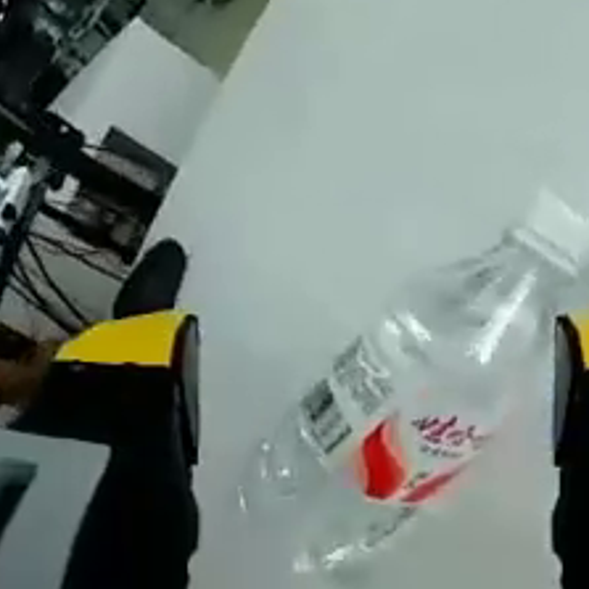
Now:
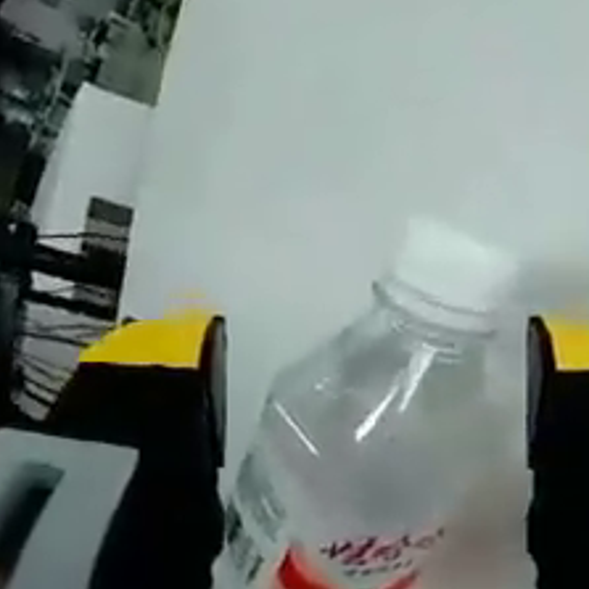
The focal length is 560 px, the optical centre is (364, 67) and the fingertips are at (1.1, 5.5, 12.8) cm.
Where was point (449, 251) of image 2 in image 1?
[559, 215]
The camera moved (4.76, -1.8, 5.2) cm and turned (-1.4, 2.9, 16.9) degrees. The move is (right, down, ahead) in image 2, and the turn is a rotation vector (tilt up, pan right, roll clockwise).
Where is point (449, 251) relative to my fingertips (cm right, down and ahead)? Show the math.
Same point in image 1: (559, 215)
Lens distortion: too large to triangulate
Estimated depth ≈ 12.0 cm
Right of the camera ≈ 1.9 cm
Down from the camera ≈ 4.1 cm
Offset = (right, down, depth) − fingertips = (1.9, 4.1, 12.0) − (1.1, 5.5, 12.8) = (0.8, -1.4, -0.8) cm
Between the fingers? maybe
